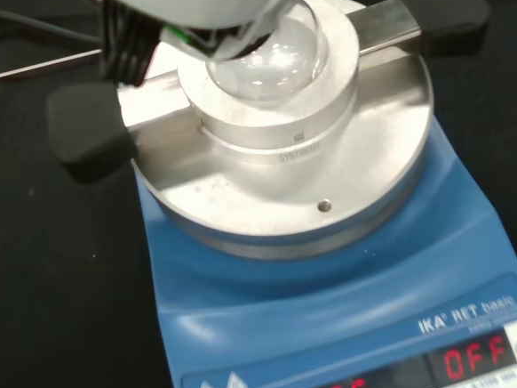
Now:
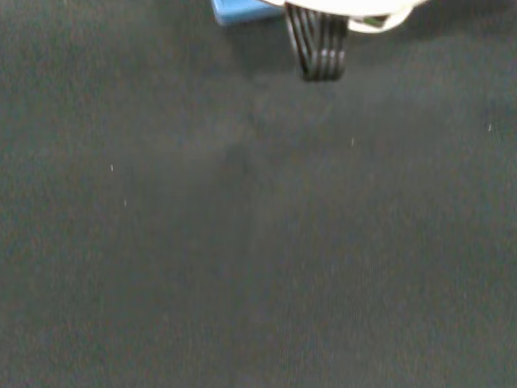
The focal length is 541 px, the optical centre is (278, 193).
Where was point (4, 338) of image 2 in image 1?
out of view
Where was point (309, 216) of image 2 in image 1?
out of view
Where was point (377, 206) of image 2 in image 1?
out of view
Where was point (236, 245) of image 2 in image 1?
out of view
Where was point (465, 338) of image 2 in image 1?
out of view
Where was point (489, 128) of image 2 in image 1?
out of view
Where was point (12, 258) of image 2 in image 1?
out of view
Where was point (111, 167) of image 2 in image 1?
out of view
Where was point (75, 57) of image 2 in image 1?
out of view
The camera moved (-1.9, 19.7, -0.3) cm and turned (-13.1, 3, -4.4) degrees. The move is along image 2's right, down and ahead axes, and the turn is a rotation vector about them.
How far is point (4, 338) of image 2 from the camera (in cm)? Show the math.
Same point in image 1: out of view, so can't triangulate
Depth by eye ~ 22.6 cm
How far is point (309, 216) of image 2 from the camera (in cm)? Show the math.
Same point in image 1: out of view, so can't triangulate
Depth by eye ~ 24.3 cm
